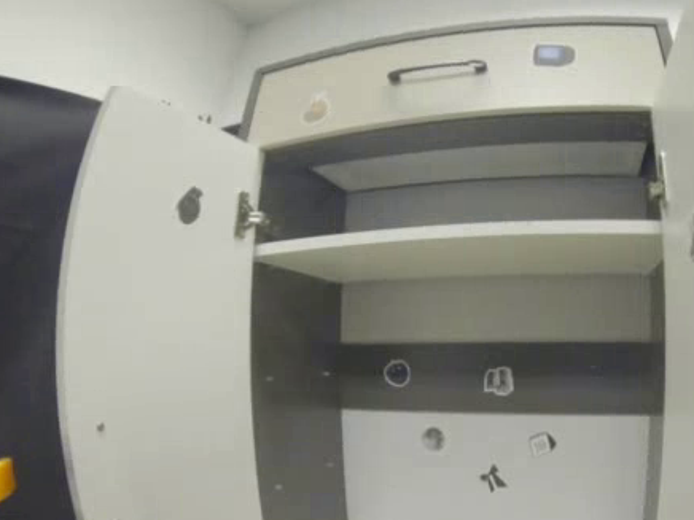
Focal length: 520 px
What distance separates the spot at [669, 46] from the spot at [136, 481] (inches)?
=> 30.5 inches.
From the camera, how far is the spot at [355, 182] (inches)?
=> 34.1 inches.
What's the straight distance from the spot at [269, 423] over to the spot at [416, 449] (inches)?
=> 11.9 inches.
Distance from camera to the spot at [416, 449] minus distance to the spot at [346, 258]: what is it (inches)?
=> 6.3 inches.
How far is it from the spot at [355, 182] over to the spot at [664, 45] (inches)?
=> 21.0 inches.
